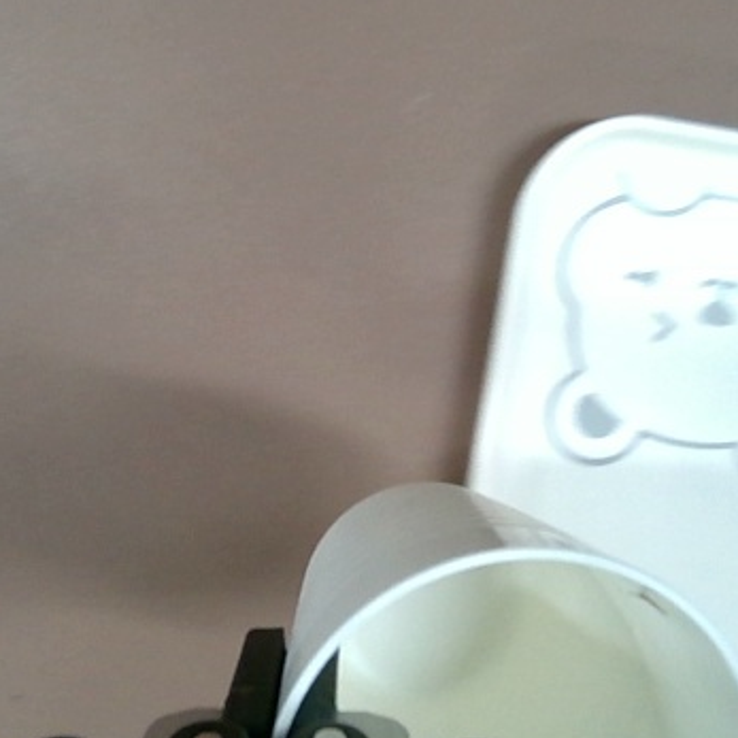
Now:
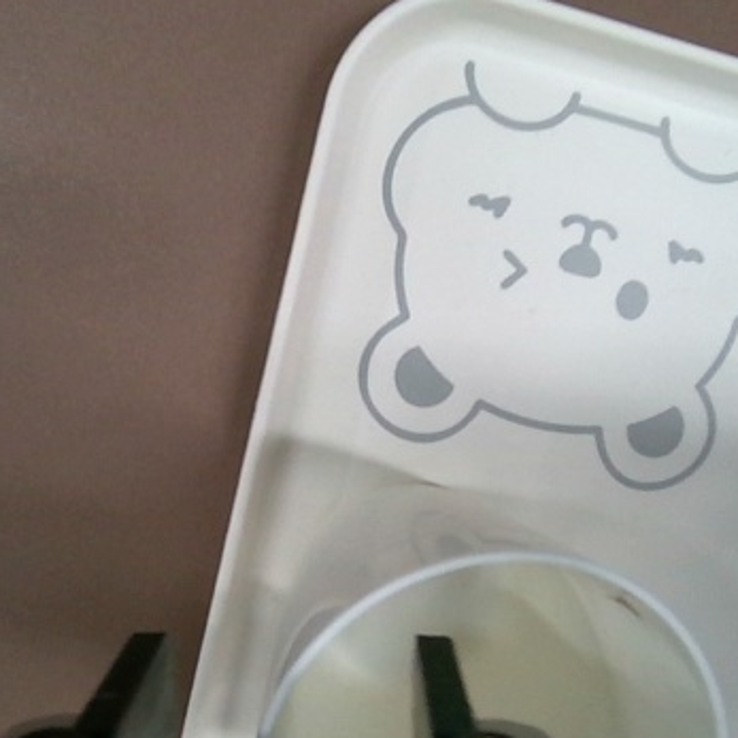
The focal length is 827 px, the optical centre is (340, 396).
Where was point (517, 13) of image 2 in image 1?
[661, 131]
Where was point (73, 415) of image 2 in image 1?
[329, 464]
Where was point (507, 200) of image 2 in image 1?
[655, 273]
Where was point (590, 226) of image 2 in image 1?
[723, 286]
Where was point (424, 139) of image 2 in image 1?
[589, 232]
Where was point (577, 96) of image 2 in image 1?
[708, 187]
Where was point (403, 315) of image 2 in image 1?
[579, 369]
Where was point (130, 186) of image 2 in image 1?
[364, 288]
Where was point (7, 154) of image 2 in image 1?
[271, 272]
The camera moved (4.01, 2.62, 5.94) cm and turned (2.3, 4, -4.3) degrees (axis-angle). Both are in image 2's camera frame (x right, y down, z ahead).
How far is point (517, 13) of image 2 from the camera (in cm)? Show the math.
Match in image 1: (661, 131)
Lens distortion: small
Without the rotation = (661, 131) rotated by (-2.3, -4, 4.3) degrees = (610, 195)
Parallax in y = 195 - 13 = 182 px
Pixels from centre = 195 - 396 = -201 px
Depth = (focal length * move down - pixels from centre * move ahead) / parallax = (827 * 2.62 - (-201) * 5.94) / 182 = (2166.74 - (-1193.94)) / 182 = 3360.68 / 182 = 18.5 cm
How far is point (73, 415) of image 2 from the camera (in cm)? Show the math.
Match in image 1: (329, 464)
Lens distortion: small
Without the rotation = (329, 464) rotated by (-2.3, -4, 4.3) degrees = (265, 495)
Parallax in x = 265 - 73 = 192 px
Pixels from centre = 265 - 340 = -75 px
Depth = (focal length * move right - pixels from centre * move ahead) / parallax = (827 * 4.01 - (-75) * 5.94) / 192 = (3316.27 - (-445.5)) / 192 = 3761.77 / 192 = 19.6 cm
